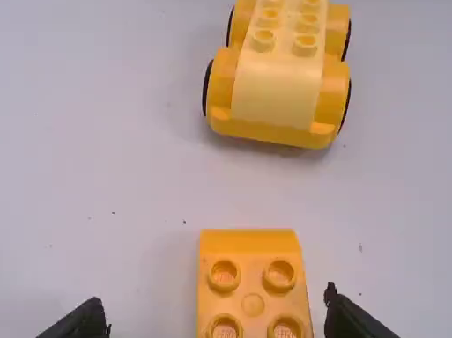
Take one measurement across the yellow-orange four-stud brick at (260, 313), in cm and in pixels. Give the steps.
Real size ≈ 2.9 cm
Opposite edges: (198, 313), (309, 313)
Size in the image = 309 - 198 = 111 px
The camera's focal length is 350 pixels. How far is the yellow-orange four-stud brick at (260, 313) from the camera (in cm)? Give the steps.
Distance = focal length · real size / size in the image = 350 · 2.9 / 111 = 9.1 cm
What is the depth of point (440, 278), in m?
0.121
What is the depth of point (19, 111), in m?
0.171
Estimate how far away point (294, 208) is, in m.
0.138
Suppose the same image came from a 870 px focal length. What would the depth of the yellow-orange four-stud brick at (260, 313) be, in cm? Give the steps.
Distance = focal length · real size / size in the image = 870 · 2.9 / 111 = 22.7 cm
